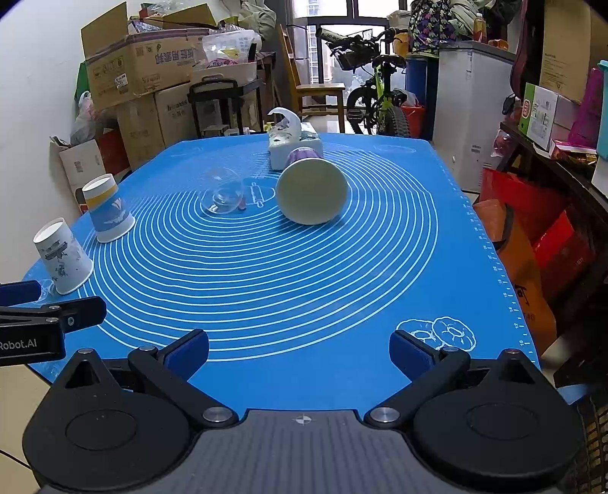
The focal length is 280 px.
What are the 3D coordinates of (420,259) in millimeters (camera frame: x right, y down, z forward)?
(122, -9, 278)

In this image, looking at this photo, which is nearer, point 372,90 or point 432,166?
point 432,166

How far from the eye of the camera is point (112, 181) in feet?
1.050

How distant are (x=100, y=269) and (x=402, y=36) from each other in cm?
224.6

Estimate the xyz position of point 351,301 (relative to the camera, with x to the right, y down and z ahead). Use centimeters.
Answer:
(4.2, 2.9, 24.2)

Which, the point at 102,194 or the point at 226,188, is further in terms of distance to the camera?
the point at 226,188

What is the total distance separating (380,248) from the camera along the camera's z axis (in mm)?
295

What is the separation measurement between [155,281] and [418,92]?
7.205 feet

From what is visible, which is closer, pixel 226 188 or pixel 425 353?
pixel 425 353

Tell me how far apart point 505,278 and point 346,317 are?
183 mm

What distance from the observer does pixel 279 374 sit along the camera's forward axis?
195mm

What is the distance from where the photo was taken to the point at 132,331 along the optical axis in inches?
8.90

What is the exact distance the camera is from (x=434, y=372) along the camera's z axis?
0.075 m

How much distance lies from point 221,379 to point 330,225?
8.39 inches

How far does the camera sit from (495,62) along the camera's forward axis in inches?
31.70

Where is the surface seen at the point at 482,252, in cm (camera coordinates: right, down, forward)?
(20.7, -1.9, 28.1)

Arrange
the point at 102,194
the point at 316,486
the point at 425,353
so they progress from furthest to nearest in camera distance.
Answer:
the point at 102,194 > the point at 425,353 > the point at 316,486

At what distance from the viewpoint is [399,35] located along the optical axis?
1.449 metres

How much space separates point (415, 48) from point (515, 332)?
2.010 meters

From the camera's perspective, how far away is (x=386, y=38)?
1.077m

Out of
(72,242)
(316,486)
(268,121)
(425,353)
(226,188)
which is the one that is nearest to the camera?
(316,486)

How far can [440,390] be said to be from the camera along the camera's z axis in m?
0.068

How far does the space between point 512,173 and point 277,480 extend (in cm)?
130.9
